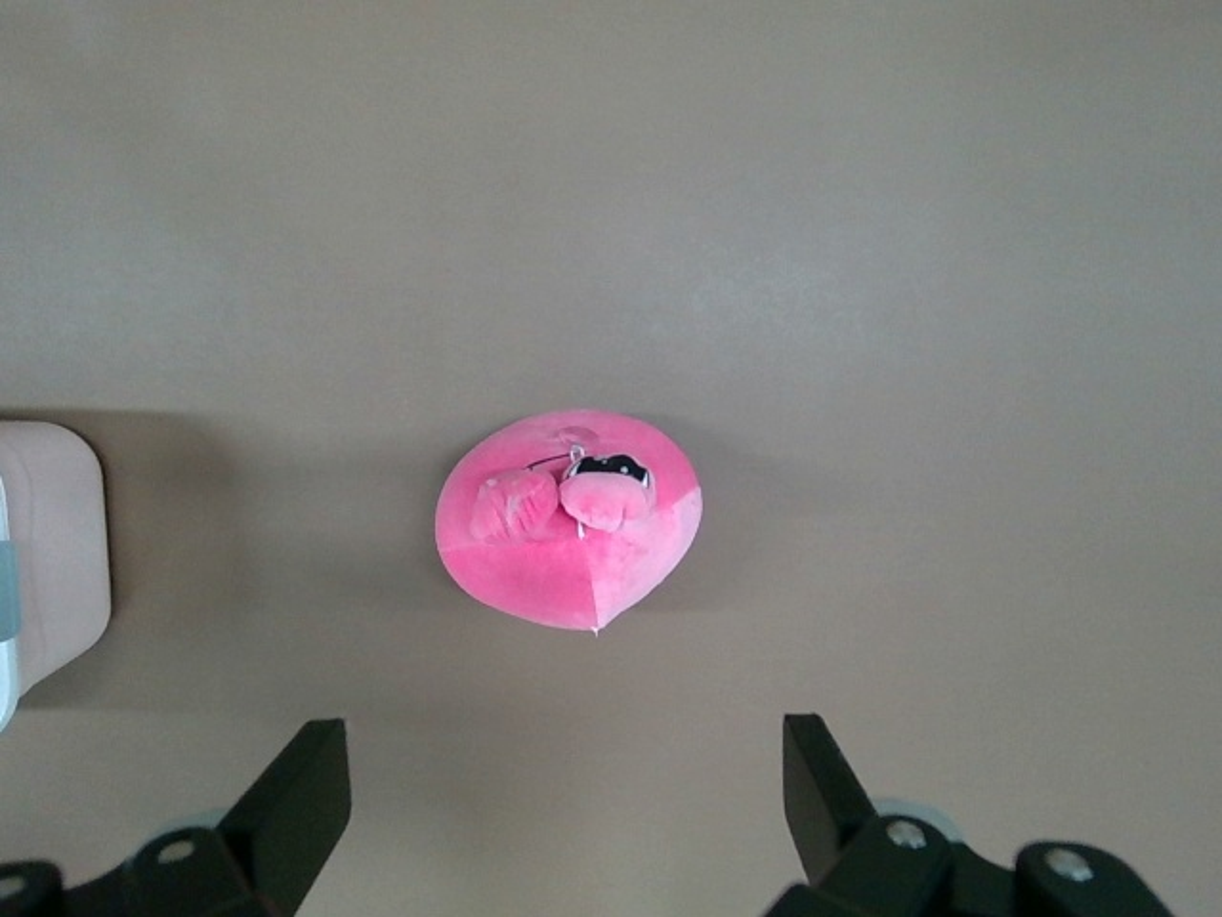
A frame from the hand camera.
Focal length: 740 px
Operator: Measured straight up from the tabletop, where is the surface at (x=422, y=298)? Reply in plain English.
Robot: Measured up from the tabletop, the surface at (x=422, y=298) is at 0.000 metres.
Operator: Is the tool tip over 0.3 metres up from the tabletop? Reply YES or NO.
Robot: YES
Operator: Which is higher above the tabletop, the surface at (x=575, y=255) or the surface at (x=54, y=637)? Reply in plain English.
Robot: Of the surface at (x=575, y=255) and the surface at (x=54, y=637), the surface at (x=54, y=637) is higher.
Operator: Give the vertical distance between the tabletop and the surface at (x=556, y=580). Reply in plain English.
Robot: The surface at (x=556, y=580) is 0.137 metres above the tabletop.
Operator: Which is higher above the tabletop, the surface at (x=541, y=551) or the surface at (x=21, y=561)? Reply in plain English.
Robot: Of the surface at (x=541, y=551) and the surface at (x=21, y=561), the surface at (x=541, y=551) is higher.
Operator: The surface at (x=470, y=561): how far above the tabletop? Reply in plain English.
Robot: Relative to the tabletop, the height of the surface at (x=470, y=561) is 0.115 metres.
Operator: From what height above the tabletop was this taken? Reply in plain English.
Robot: The camera is 0.593 metres above the tabletop.
